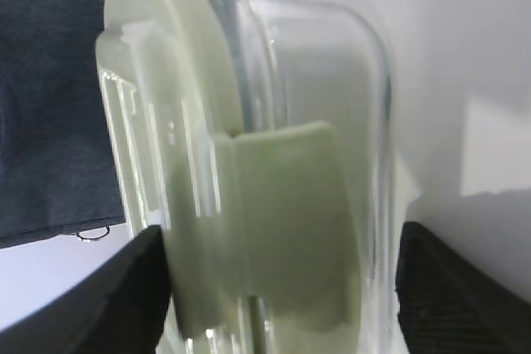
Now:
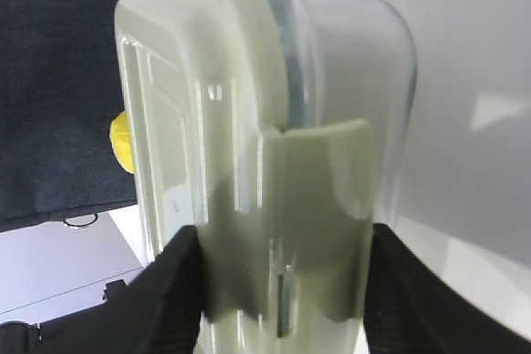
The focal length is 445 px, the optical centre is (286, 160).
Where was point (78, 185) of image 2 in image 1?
[89, 199]
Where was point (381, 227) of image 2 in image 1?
on the gripper
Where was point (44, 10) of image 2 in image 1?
[55, 34]
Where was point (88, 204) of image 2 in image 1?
[99, 217]
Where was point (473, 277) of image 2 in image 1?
hidden
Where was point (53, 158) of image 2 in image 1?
[64, 174]
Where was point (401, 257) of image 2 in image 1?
on the gripper
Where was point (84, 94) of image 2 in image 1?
[93, 112]
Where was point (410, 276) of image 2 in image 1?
on the gripper
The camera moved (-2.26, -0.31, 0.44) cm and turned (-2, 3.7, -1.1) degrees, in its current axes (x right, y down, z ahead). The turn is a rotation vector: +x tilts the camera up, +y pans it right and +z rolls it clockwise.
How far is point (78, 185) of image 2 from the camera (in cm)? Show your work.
Same point in image 1: (89, 199)
Lens distortion: small
Without the rotation = (89, 199) rotated by (2, -3.7, 1.1) degrees = (53, 180)
Shift in x = 53 - 78 = -25 px
Pixels from centre = 53 - 286 = -233 px
Depth = (focal length × move right - pixels from centre × move ahead) / shift = (445 × (-2.26) - (-233) × 0.44) / (-25) = (-1005.7 - (-102.52)) / (-25) = -903.18 / (-25) = 36.1 cm
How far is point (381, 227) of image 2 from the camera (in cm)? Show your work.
Same point in image 1: it moves with the camera, so can't triangulate
Estimated depth ≈ 11.2 cm
